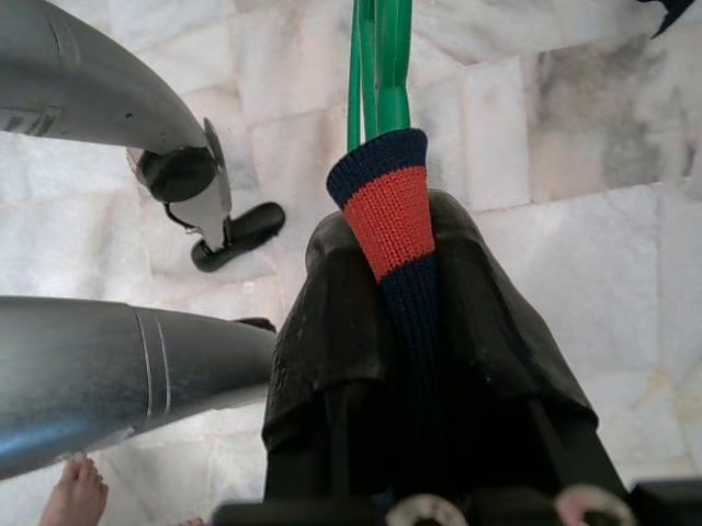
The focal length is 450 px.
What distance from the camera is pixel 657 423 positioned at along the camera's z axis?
72.9cm

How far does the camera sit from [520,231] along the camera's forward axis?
80.1 centimetres

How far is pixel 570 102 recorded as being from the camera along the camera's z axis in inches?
32.94

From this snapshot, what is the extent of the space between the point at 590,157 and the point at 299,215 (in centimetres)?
54.9

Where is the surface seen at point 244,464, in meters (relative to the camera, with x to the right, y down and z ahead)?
(-0.191, 0.364, 0.774)

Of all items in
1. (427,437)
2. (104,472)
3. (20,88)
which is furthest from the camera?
(104,472)

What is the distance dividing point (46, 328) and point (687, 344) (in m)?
0.899

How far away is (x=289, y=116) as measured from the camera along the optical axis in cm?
87.4

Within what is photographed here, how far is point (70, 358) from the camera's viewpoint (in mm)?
241

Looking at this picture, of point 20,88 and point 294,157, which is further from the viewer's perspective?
point 294,157

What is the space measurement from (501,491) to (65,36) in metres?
0.408

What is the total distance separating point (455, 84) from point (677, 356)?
2.047 ft

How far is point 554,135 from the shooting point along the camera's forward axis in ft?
2.714

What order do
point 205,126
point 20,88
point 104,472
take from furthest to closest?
point 104,472
point 205,126
point 20,88

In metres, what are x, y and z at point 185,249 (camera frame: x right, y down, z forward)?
(-0.317, -0.016, 0.839)

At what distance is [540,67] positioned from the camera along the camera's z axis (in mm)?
854

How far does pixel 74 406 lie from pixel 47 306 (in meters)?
0.060

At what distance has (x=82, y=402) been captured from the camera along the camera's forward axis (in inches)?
9.57

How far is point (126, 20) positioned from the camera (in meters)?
0.956

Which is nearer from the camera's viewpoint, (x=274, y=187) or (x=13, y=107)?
(x=13, y=107)

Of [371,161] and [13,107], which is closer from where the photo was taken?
[371,161]

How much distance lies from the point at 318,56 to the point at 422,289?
0.937 m

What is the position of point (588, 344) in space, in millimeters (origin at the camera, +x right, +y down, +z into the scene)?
(407, 150, 759)
